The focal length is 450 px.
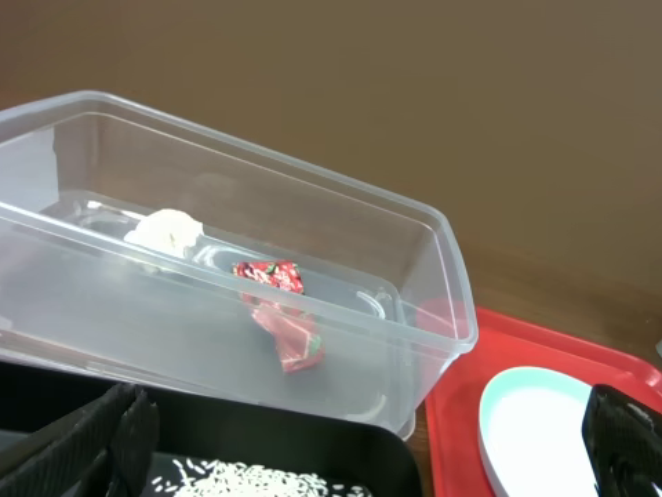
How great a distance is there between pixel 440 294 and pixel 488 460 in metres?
0.114

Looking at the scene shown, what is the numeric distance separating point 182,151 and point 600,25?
1.575ft

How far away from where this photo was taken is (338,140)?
58.3 cm

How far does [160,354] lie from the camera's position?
0.917ft

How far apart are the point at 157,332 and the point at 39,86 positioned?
47.0 cm

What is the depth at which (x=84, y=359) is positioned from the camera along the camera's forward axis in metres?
0.282

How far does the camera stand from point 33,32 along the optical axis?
54.6 centimetres

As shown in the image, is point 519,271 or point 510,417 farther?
point 519,271

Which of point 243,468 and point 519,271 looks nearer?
point 243,468

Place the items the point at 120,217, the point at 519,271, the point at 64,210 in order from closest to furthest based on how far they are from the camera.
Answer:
the point at 64,210
the point at 120,217
the point at 519,271

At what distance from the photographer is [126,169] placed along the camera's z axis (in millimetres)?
396

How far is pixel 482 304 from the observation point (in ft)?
1.595

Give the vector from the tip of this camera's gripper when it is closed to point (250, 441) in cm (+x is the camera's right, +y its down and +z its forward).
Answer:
(-5.1, 7.2, 15.4)

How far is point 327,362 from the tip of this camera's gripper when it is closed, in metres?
0.168

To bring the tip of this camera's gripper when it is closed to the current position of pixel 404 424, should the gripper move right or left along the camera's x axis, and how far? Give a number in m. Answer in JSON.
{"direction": "right", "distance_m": 0.043}

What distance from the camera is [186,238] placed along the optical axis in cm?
34.9

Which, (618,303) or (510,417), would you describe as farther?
(618,303)

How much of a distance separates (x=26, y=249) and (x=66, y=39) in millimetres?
424

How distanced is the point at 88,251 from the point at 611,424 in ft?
0.725

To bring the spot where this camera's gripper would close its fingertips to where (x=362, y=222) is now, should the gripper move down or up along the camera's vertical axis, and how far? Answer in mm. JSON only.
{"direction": "up", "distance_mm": 57}

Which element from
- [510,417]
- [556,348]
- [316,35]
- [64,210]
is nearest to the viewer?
[510,417]

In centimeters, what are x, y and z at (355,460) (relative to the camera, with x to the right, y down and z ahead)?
(1.4, 12.3, 25.9)

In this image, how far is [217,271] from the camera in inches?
8.80

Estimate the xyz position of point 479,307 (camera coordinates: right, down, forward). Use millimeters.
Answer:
(164, 65, 481)

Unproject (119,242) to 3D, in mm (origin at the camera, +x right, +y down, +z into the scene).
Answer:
(-99, -3, 218)

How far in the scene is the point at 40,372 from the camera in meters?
0.223

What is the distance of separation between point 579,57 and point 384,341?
1.539 feet
